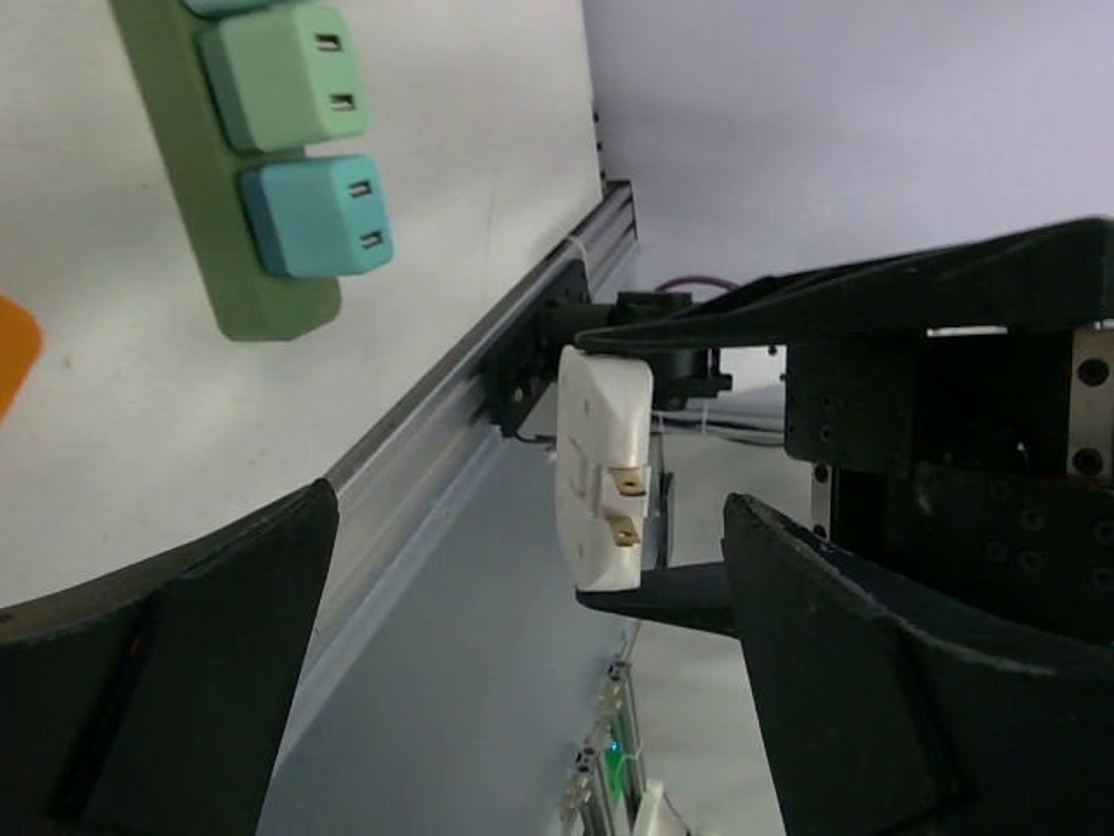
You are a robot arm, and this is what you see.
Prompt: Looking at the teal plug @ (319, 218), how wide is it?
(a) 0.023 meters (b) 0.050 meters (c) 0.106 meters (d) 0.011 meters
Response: (b)

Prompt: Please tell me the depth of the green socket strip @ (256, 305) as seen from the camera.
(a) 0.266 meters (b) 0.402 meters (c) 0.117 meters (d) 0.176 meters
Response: (a)

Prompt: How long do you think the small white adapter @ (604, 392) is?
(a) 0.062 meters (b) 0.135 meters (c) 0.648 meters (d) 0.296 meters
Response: (a)

